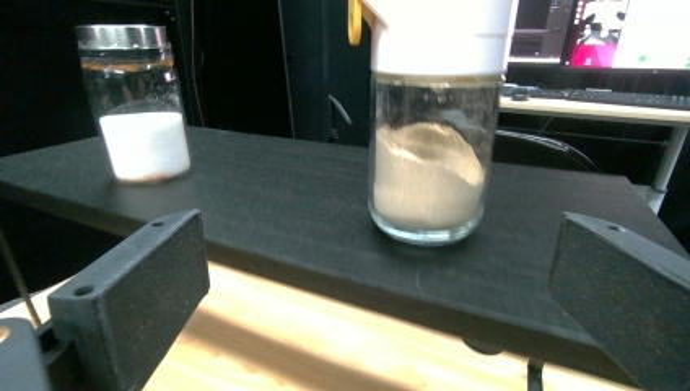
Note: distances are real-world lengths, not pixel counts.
1. Between the point at 637,139 and the point at 519,95, what's the distance?
Measured point to point, the point at 637,139 and the point at 519,95 are 542 mm apart.
2. Nearer to camera: the point at 108,193, or the point at 637,139?
When the point at 108,193 and the point at 637,139 are compared by distance to the camera, the closer is the point at 108,193.
3. the depth at the point at 57,67?
The point at 57,67 sits 990 mm from the camera.
